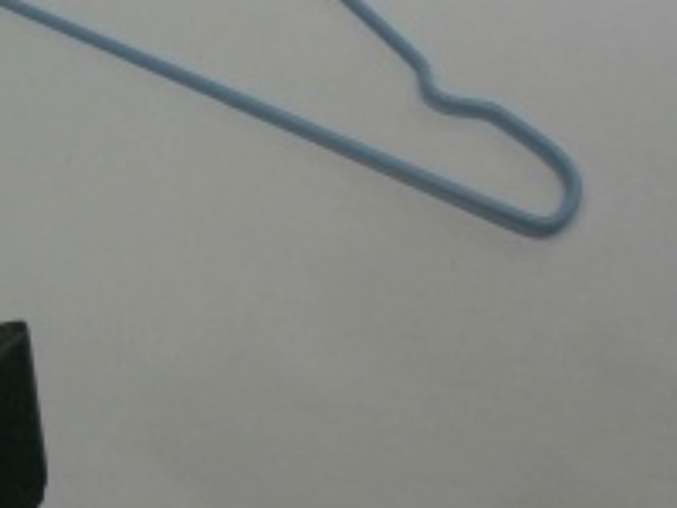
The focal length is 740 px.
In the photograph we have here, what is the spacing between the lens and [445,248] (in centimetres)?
23.2

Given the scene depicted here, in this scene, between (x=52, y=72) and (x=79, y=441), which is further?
(x=52, y=72)

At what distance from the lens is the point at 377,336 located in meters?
0.21

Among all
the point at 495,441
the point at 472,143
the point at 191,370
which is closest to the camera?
the point at 495,441

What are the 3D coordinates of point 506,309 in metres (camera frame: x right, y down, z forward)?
(0.049, 0.017, 0.216)

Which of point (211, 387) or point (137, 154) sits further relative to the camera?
point (137, 154)

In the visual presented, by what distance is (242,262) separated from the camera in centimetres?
23.8

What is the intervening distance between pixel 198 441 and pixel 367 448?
4.7 centimetres

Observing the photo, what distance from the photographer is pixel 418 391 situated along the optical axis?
0.20 metres

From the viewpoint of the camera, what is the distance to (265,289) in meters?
0.23

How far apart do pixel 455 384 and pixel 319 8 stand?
183mm

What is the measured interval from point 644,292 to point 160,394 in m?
0.14

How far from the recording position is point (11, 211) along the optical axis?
26.3 cm

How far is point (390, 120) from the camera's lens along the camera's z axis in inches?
10.66

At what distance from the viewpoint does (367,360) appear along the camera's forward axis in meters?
0.21

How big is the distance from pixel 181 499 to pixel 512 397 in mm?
93

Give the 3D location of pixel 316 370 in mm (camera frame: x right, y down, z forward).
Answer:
(-6, 34, 211)
